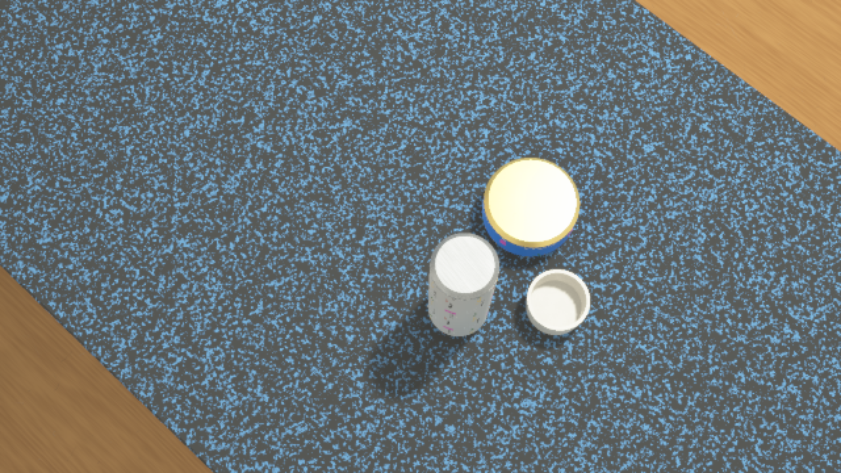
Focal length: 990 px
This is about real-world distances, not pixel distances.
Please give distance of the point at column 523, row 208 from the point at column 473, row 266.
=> Approximately 139 millimetres
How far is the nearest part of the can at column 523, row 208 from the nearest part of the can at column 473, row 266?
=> Approximately 41 millimetres
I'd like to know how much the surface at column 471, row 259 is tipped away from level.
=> Approximately 0 degrees
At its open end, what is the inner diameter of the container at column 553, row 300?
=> Approximately 48 millimetres
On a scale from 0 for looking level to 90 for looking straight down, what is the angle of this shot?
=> Approximately 72 degrees
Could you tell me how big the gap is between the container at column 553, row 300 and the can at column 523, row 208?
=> Approximately 21 millimetres
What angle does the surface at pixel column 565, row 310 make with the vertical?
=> Approximately 90 degrees
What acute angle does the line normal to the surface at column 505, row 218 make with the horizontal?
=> Approximately 90 degrees
